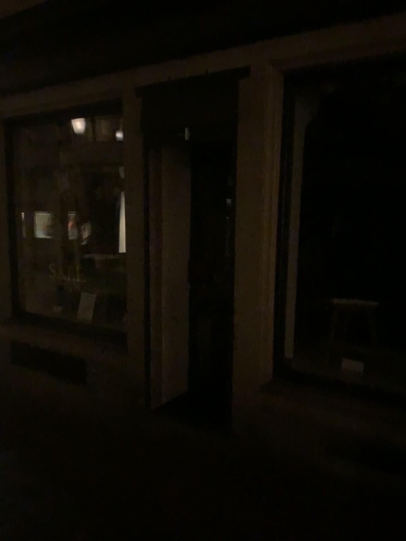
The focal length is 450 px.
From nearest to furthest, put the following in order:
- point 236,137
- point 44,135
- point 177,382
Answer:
1. point 236,137
2. point 177,382
3. point 44,135

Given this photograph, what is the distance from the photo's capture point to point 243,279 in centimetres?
302

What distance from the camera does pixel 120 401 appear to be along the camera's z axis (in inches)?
149

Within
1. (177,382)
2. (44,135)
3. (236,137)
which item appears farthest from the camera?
(44,135)

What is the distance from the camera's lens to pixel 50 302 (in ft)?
15.6

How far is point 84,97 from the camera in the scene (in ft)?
11.9

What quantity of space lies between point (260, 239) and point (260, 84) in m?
0.96

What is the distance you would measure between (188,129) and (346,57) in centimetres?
112

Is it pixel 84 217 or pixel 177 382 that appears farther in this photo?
pixel 84 217

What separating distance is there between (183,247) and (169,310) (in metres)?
0.55

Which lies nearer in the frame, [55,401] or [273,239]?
[273,239]

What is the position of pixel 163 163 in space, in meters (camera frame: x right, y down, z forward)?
(-0.32, -0.82, 3.61)

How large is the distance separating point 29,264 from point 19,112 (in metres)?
1.55

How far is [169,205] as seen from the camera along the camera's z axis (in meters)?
3.69

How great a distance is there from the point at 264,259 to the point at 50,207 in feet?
8.75

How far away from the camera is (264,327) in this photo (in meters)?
3.01

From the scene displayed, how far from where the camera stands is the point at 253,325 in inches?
119

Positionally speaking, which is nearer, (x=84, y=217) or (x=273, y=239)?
(x=273, y=239)

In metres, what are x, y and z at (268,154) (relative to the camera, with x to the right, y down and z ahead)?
(0.42, -0.70, 2.84)

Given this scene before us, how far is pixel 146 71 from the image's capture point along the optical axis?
323cm

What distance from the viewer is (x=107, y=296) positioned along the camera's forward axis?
462 centimetres

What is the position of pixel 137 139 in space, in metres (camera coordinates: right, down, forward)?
(-0.48, -0.92, 3.31)

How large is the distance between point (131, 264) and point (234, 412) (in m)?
1.32
